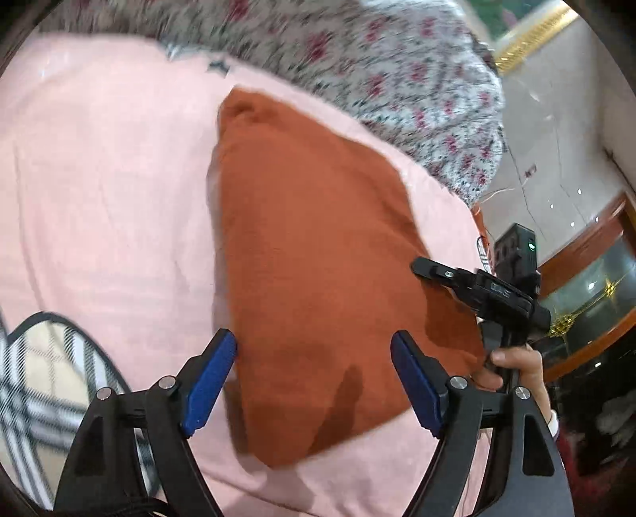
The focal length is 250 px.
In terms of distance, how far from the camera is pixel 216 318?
132mm

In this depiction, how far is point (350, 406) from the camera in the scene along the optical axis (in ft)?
0.441

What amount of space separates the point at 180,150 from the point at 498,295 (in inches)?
11.21

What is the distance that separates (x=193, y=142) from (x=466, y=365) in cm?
33.5

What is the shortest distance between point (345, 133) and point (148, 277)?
300 millimetres

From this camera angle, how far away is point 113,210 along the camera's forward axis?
116 mm

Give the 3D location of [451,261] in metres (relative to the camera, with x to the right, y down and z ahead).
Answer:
(0.197, -0.006, 0.308)

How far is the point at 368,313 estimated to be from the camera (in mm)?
169

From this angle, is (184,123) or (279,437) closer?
(279,437)

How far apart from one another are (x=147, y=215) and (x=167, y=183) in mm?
33

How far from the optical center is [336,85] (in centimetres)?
26.3

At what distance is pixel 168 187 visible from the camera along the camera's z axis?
14.9cm

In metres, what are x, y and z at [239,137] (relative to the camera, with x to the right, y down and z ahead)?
(-0.058, -0.101, 0.166)

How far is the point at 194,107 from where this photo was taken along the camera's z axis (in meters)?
0.184

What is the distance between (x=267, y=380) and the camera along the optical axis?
0.117 meters

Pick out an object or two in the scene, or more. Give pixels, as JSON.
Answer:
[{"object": "wooden cabinet", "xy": [588, 255]}, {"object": "rust-orange knitted garment", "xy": [314, 255]}, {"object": "pink blanket", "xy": [99, 191]}]

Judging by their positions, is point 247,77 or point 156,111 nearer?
point 156,111

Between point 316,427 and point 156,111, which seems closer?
point 316,427
